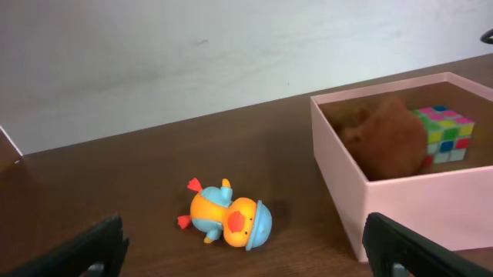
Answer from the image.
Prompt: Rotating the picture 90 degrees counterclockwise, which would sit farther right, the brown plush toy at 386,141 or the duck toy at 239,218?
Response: The duck toy.

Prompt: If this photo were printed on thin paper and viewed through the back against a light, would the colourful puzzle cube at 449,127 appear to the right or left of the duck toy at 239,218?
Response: Left.

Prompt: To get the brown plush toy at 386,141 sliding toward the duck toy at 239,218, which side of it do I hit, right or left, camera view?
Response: Right.

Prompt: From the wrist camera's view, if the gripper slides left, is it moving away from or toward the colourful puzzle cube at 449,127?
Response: Away from.

